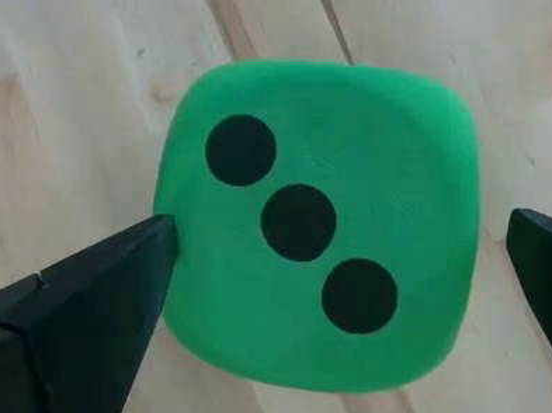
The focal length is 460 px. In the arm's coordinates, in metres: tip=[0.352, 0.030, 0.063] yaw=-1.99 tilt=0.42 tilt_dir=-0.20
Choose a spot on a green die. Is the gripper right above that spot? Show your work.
Green die: at (319, 226)
Spot straight below the gripper: (353, 238)
Gap right in the image ≈ -0.008 m
Gap up in the image ≈ 0.003 m
Image right, in the arm's axes = (cos(yaw), sin(yaw)) = (cos(-1.99), sin(-1.99)) = (-0.407, -0.913)
Image up, in the arm's axes = (-sin(yaw), cos(yaw)) = (0.913, -0.407)
Move = gap right · image right + gap up · image up = -0.008 · (-0.407, -0.913) + 0.003 · (0.913, -0.407) = (0.006, 0.006) m
New position = tip + move = (0.352, 0.030) + (0.006, 0.006) = (0.358, 0.036) m
Distance to move = √(0.006² + 0.006²) = 0.008 m
Lined up (within 0.02 m)? 0.008 < 0.02, so yes
